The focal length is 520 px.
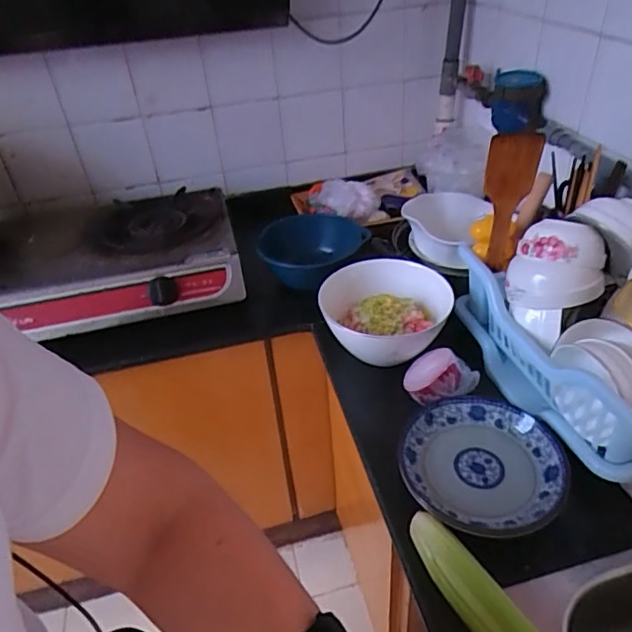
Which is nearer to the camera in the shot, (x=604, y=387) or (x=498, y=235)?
(x=604, y=387)

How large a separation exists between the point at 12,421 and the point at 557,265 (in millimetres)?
670

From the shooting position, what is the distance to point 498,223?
2.533 feet

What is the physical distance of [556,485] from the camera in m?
0.62

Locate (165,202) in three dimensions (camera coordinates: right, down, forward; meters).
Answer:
(-0.368, -0.279, 1.280)

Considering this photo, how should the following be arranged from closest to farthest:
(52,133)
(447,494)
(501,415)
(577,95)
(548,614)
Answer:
(548,614) < (447,494) < (501,415) < (577,95) < (52,133)

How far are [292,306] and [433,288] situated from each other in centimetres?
27.8

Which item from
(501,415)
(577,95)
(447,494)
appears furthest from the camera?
(577,95)

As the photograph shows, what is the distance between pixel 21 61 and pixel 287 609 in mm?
1319

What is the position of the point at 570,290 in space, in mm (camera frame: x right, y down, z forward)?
(339, -33, 692)

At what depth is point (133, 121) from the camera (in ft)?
4.23

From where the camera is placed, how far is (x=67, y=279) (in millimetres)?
981

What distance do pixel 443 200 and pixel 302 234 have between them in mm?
322

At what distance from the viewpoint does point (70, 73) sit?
3.947 feet

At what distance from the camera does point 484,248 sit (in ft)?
2.63

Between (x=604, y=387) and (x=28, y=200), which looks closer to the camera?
(x=604, y=387)

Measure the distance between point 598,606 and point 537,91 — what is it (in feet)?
2.75

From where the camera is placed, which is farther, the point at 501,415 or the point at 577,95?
the point at 577,95

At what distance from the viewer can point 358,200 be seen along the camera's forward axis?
1.26m

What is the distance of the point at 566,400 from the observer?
0.69m

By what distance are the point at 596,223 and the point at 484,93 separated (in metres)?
0.53

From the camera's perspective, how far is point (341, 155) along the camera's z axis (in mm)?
1449

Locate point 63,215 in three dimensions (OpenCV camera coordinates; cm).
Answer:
(-57.9, -23.1, 120.0)
